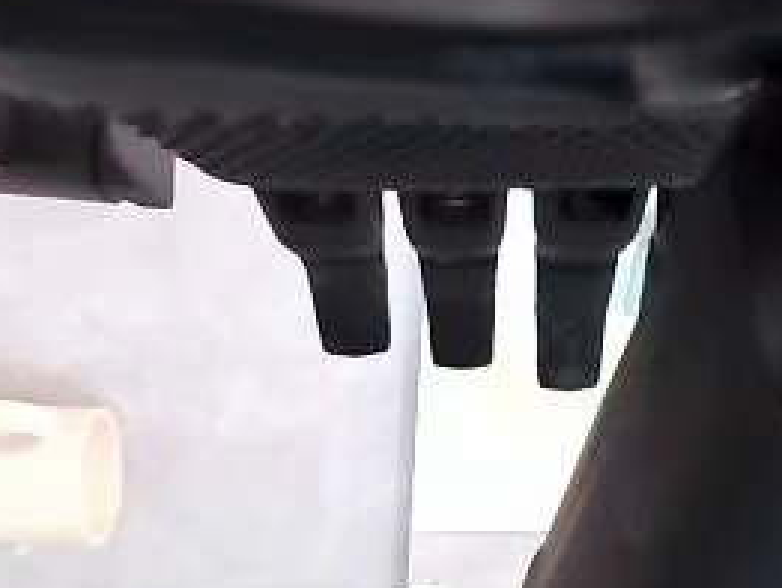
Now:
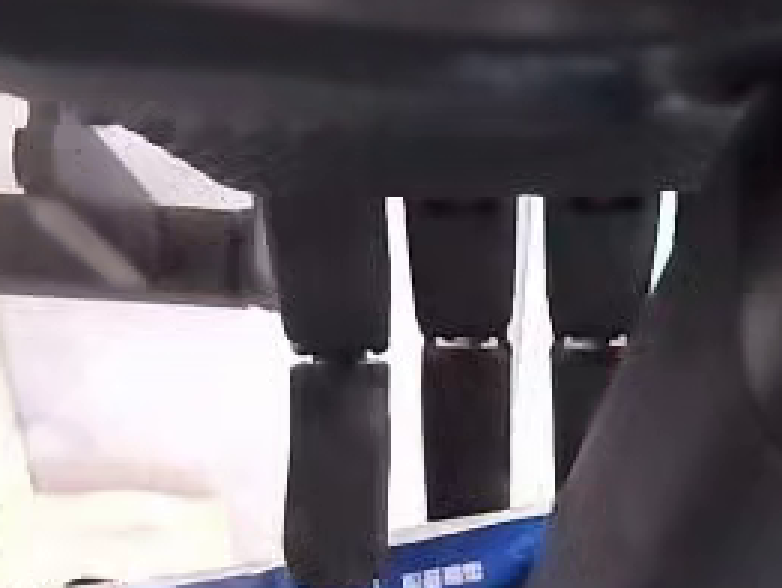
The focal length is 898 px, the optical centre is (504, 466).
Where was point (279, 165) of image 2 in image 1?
on the gripper
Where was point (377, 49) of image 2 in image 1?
on the gripper
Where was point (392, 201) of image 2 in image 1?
on the gripper
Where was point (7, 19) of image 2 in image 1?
on the gripper
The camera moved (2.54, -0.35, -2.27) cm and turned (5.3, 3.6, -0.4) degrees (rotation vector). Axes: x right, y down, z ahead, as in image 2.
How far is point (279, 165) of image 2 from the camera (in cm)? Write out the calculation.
Match in image 1: it moves with the camera, so can't triangulate
Depth ≈ 5.4 cm
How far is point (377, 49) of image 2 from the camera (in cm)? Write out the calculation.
Match in image 1: it moves with the camera, so can't triangulate
Depth ≈ 4.8 cm
